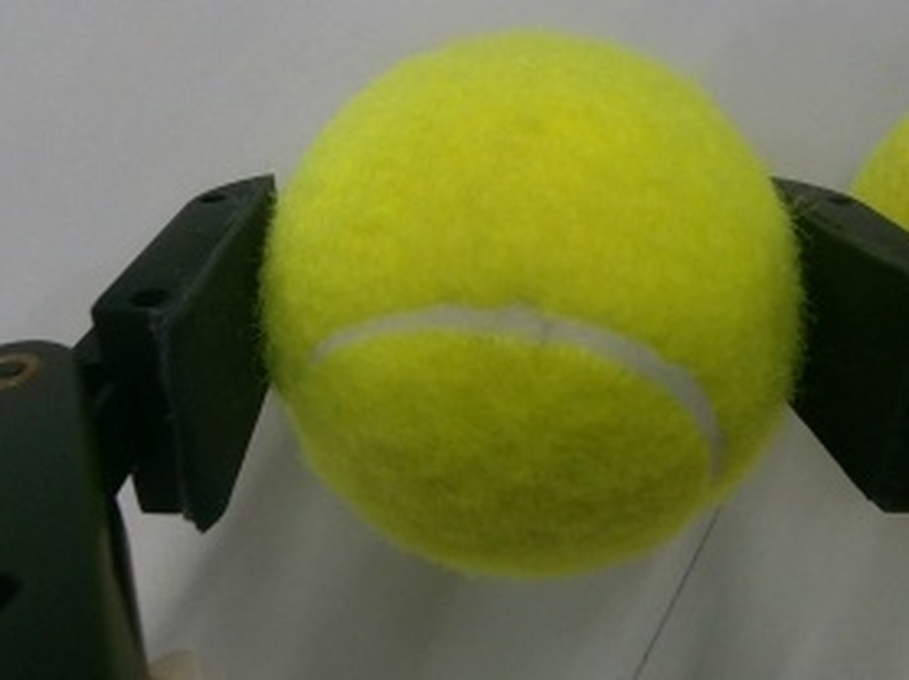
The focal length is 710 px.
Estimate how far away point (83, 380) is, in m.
0.07
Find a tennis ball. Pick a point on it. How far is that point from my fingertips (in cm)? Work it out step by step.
Where the fingertips would meet: pixel (501, 257), depth ≈ 10.8 cm
Tennis ball: pixel (531, 263), depth ≈ 7.2 cm
Forward = object depth - fingertip depth = 7.2 - 10.8 = -3.6 cm
Right of the fingertips ≈ 0.1 cm
Down from the fingertips ≈ 0.2 cm
Distance = √(forward² + right² + down²) = √((-3.6)² + 0.1² + 0.2²) = 3.6 cm
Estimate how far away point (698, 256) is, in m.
0.08
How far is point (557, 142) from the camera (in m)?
0.08
